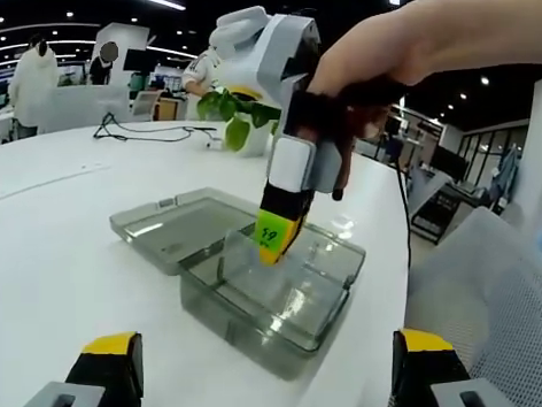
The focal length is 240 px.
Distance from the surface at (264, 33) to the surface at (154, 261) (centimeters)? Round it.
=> 19 centimeters
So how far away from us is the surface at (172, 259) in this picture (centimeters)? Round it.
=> 19 centimeters
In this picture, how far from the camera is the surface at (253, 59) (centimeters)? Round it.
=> 14 centimeters
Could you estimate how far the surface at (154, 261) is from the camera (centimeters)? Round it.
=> 18 centimeters
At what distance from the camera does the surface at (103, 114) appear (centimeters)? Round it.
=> 88 centimeters
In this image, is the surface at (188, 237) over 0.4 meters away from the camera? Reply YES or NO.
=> NO
